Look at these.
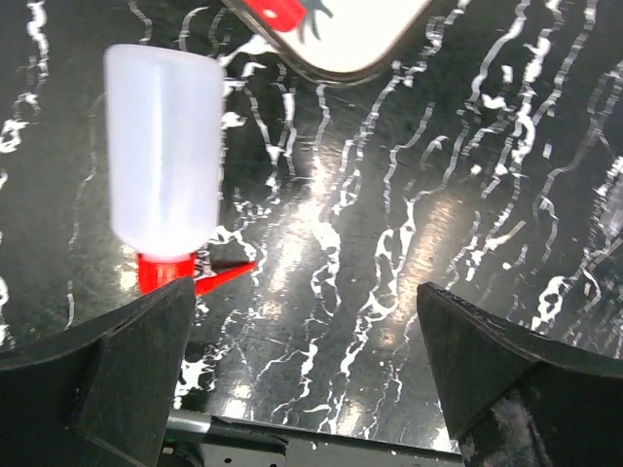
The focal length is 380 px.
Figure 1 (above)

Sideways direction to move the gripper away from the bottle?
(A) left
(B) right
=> B
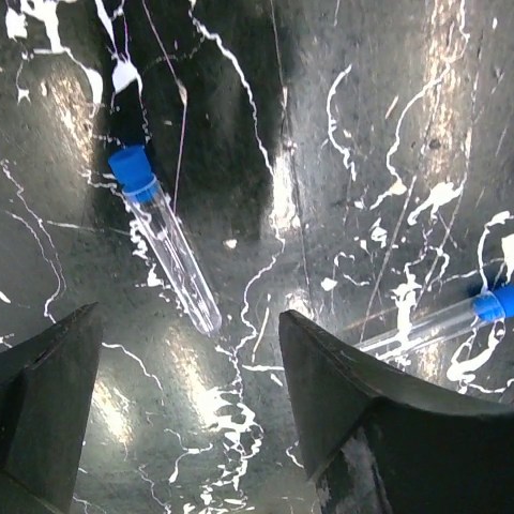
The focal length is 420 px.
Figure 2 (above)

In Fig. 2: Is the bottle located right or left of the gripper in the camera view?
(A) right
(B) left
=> B
